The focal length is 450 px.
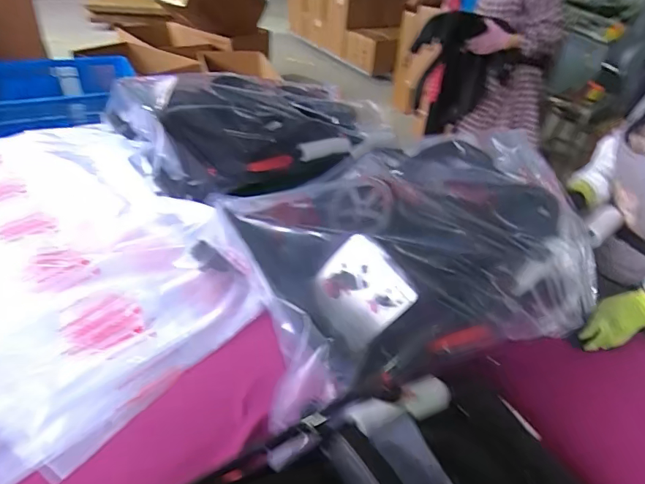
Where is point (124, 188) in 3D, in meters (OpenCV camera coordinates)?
(-0.459, -0.123, 1.045)

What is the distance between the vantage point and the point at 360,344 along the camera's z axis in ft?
2.216

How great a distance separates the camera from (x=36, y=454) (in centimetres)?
62.9

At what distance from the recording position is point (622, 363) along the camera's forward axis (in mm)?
807

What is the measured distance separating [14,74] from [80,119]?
0.913 ft

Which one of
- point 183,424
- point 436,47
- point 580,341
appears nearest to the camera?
point 183,424

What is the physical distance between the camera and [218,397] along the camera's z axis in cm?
74.4

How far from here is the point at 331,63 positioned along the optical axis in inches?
103.60

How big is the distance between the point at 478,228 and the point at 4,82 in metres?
1.802

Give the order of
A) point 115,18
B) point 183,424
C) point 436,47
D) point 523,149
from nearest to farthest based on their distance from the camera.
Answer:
point 183,424 < point 523,149 < point 436,47 < point 115,18

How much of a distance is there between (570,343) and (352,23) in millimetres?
2079

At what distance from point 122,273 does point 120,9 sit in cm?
209.1

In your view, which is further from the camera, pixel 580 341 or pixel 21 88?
pixel 21 88

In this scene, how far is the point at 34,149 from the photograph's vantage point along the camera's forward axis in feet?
3.685

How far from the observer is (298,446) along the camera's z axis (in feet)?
1.843

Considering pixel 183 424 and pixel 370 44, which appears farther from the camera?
pixel 370 44

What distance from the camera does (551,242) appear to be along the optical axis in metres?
0.793

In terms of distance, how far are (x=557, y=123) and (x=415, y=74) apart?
1.098 m

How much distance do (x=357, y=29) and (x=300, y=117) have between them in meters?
1.521

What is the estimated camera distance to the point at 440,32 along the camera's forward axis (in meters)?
1.416

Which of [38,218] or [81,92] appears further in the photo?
[81,92]

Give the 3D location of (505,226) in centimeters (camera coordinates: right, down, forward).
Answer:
(31.7, -2.7, 78.0)

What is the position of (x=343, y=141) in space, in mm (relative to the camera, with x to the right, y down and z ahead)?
(56, -271, 1211)
